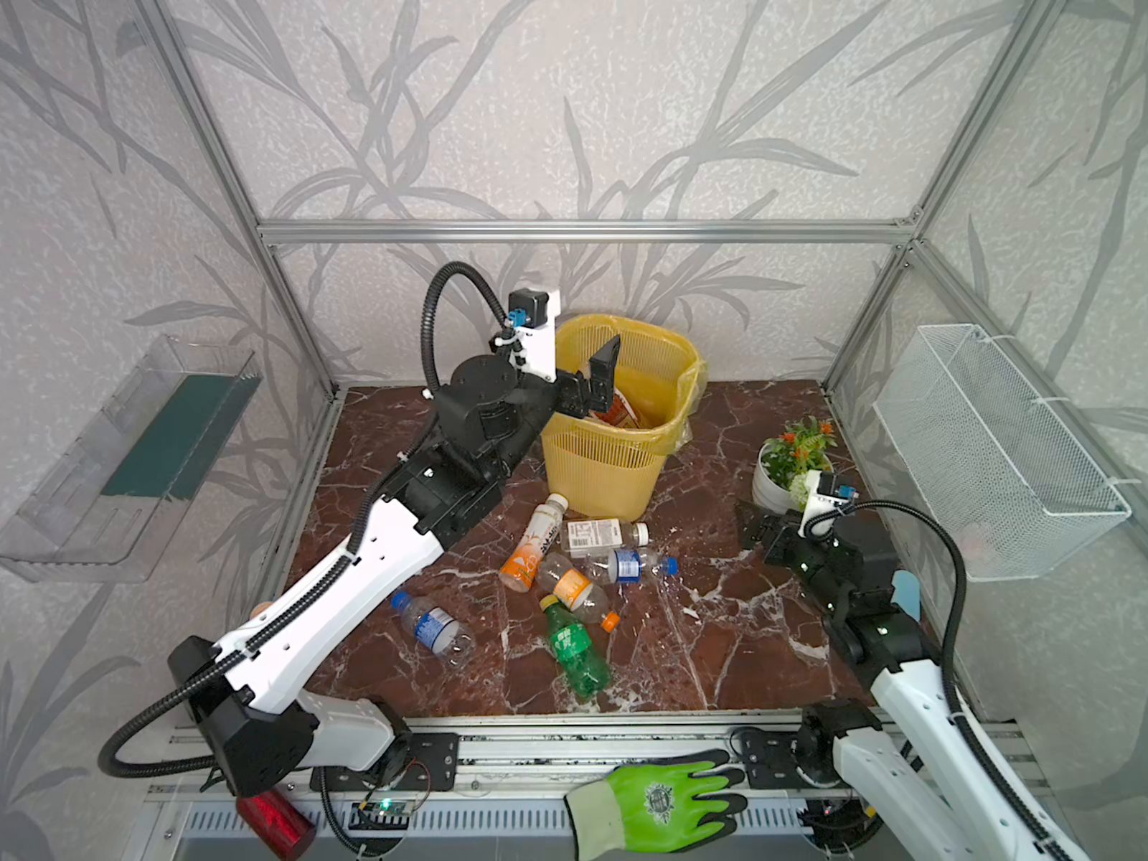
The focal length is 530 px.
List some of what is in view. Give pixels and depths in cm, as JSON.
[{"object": "orange white milk tea bottle", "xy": [517, 572], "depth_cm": 87.7}, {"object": "green black work glove", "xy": [662, 806], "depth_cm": 70.4}, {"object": "white wire mesh basket", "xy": [1026, 511], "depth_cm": 62.1}, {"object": "green soda bottle", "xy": [590, 678], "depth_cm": 77.3}, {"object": "green circuit board", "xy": [394, 811], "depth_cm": 71.0}]
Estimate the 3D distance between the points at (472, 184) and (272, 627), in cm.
77.3
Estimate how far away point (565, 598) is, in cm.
86.1
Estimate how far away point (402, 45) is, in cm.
76.4
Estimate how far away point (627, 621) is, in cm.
88.6
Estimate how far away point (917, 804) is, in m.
0.54
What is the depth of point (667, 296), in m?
1.10
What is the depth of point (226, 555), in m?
0.91
